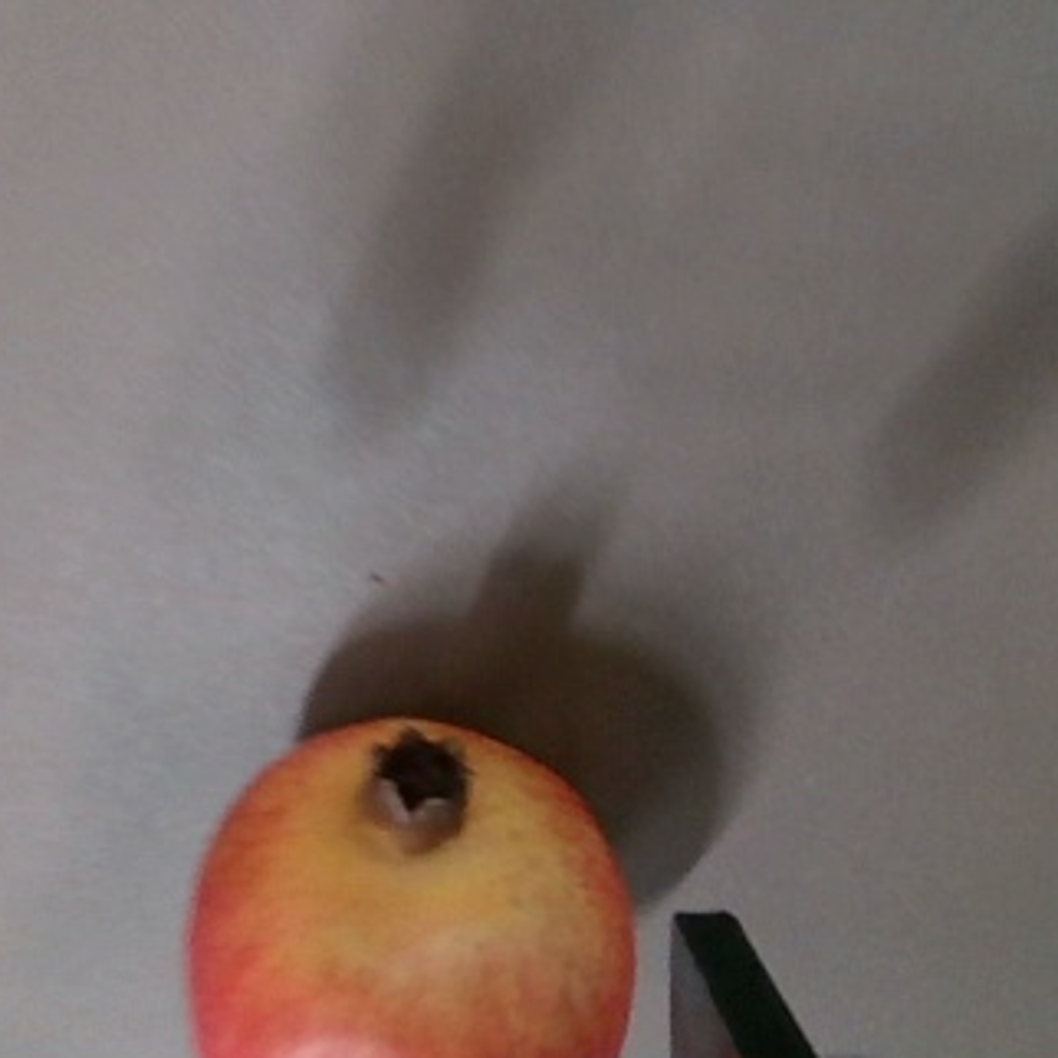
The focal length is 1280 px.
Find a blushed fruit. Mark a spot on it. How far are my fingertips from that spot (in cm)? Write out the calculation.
Where the fingertips would meet: at (299, 941), depth ≈ 16.4 cm
Blushed fruit: at (415, 947), depth ≈ 17.8 cm
Ahead = object depth - fingertip depth = 17.8 - 16.4 = 1.4 cm
Right of the fingertips ≈ 1.5 cm
Down from the fingertips ≈ 0.6 cm
Straight-line distance = √(ahead² + right² + down²) = √(1.4² + 1.5² + 0.6²) = 2.1 cm
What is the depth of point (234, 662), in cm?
23.6
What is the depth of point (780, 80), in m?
0.175
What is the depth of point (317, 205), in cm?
19.8
